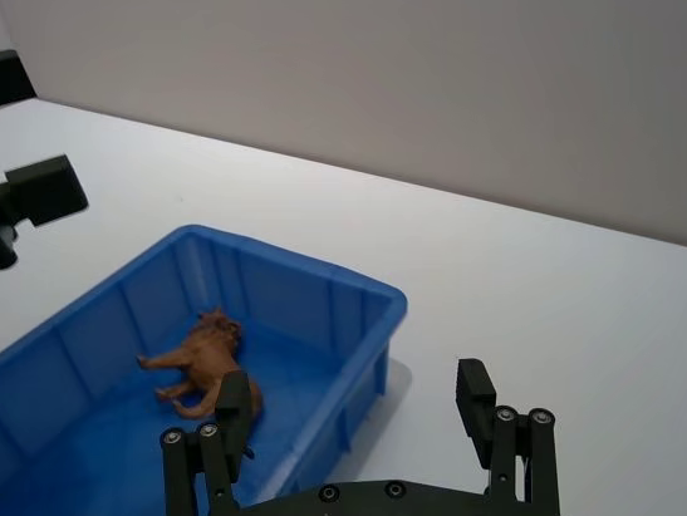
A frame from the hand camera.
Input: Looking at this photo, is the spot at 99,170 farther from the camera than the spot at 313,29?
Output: Yes.
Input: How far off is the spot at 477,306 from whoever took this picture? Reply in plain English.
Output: The estimated depth of the spot at 477,306 from the camera is 39 centimetres.
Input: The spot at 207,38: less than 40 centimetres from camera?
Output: No.
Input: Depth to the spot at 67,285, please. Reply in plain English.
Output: The spot at 67,285 lies at roughly 42 centimetres from the camera.
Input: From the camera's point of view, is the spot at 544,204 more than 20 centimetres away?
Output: Yes.
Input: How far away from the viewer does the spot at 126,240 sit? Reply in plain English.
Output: Measured from the camera, the spot at 126,240 is 47 centimetres away.
